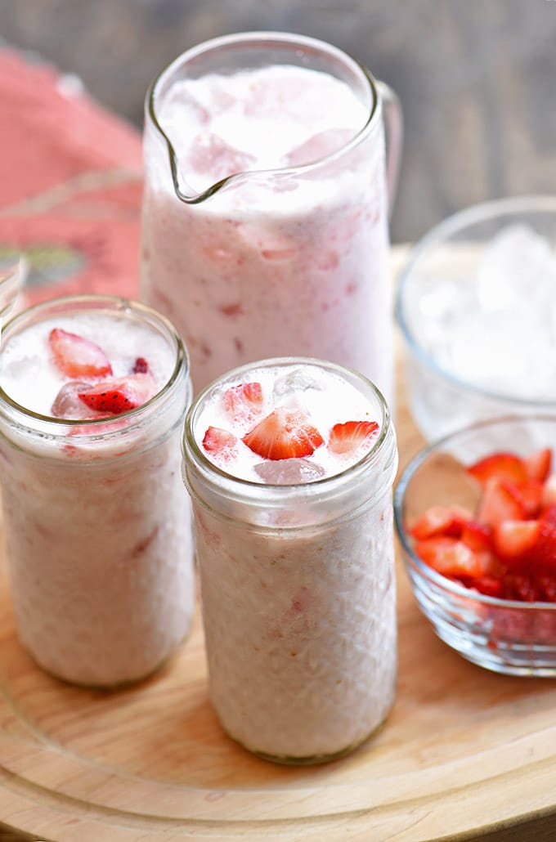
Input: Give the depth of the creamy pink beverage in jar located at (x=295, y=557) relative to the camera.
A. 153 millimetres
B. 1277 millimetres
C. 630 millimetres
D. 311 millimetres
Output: C
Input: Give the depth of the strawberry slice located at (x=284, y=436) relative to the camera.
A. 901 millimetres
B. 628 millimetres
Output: B
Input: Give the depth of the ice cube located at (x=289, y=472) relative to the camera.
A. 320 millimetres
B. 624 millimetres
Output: B
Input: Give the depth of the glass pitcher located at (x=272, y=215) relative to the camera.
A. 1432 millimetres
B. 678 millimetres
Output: B
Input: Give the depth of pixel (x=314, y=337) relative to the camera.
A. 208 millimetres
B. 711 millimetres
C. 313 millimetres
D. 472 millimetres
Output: B
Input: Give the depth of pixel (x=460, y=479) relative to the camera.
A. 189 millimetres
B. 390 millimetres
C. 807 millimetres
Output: C
